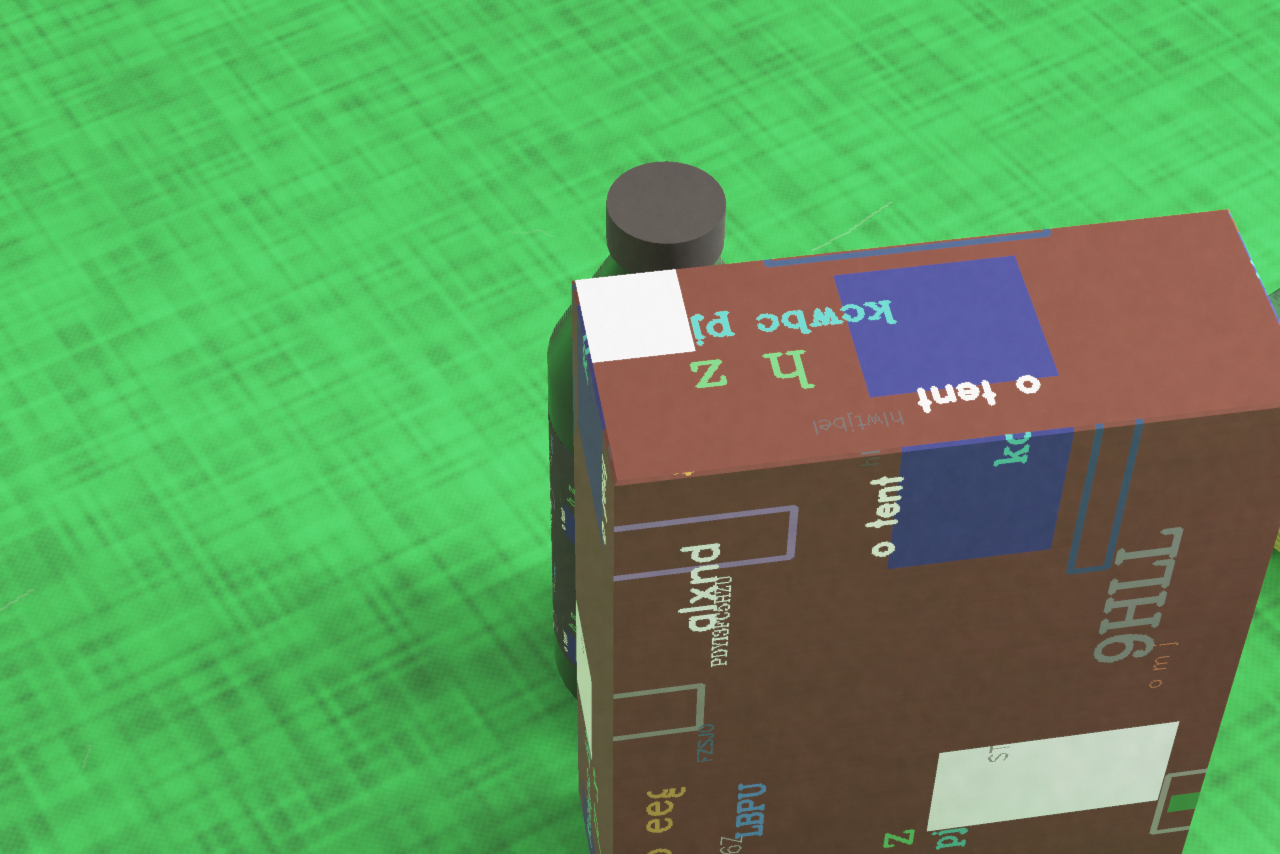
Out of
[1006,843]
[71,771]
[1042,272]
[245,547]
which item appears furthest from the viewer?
[245,547]

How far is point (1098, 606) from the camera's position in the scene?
621 mm

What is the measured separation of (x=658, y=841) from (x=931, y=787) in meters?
0.071

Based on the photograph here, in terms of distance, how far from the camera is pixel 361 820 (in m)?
0.748

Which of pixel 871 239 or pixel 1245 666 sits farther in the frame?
pixel 871 239

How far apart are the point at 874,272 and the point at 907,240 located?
0.311 meters

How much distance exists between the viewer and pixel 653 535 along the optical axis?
57.4cm

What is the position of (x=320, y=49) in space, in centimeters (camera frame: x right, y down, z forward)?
(-11.9, -14.0, 97.4)

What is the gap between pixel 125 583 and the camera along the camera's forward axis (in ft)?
2.640

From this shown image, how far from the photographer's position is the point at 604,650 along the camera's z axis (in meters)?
0.625

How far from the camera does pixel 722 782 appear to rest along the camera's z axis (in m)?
0.650

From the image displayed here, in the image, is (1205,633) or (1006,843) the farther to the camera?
(1006,843)

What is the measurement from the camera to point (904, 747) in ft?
2.139

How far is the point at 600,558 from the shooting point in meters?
0.608

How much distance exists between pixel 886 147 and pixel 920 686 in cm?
34.9

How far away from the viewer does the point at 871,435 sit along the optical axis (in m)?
0.569

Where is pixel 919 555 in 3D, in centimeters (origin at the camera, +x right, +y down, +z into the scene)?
(6.3, 2.9, 59.5)

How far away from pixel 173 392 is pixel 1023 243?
349mm

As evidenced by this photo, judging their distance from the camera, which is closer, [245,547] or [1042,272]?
[1042,272]

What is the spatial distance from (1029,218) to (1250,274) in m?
0.316

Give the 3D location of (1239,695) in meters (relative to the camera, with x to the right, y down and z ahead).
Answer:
(0.179, 0.080, 0.780)

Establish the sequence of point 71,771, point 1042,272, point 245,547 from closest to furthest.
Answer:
1. point 1042,272
2. point 71,771
3. point 245,547

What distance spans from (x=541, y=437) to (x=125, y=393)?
0.138m
